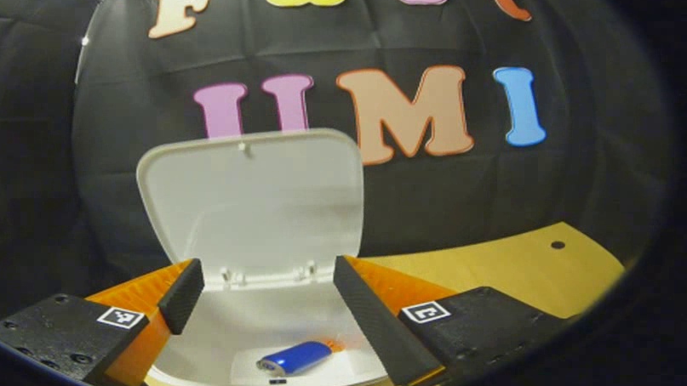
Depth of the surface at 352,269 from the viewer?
Around 0.140 m.
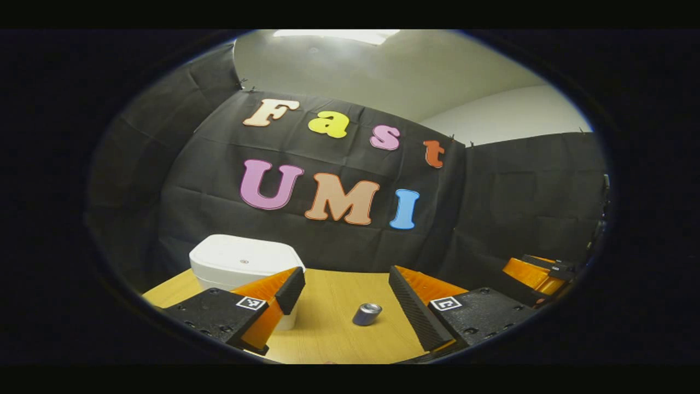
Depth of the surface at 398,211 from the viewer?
Around 0.863 m.
